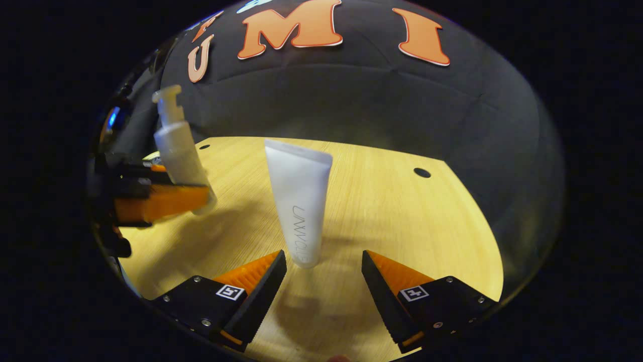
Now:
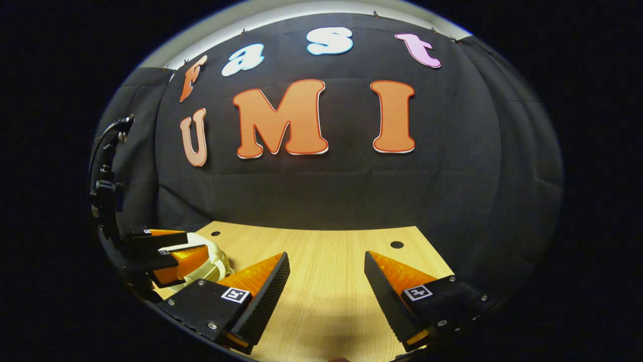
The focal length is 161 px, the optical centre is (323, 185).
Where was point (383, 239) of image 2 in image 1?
[404, 163]
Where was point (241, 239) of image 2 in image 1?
[227, 149]
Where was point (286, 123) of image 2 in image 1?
[295, 24]
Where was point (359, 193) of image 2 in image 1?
[379, 96]
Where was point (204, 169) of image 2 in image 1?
[202, 81]
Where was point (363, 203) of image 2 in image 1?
[383, 110]
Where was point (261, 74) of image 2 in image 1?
out of view
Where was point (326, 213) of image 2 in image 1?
[334, 118]
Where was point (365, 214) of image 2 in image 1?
[383, 127]
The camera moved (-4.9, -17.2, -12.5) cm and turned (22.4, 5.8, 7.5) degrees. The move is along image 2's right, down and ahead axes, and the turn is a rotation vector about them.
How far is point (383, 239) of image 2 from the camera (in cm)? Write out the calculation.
Match in image 1: (404, 163)
Lens distortion: too large to triangulate
Estimated depth ≈ 59.0 cm
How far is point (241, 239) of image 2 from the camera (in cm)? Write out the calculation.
Match in image 1: (227, 149)
Lens distortion: too large to triangulate
Estimated depth ≈ 62.5 cm
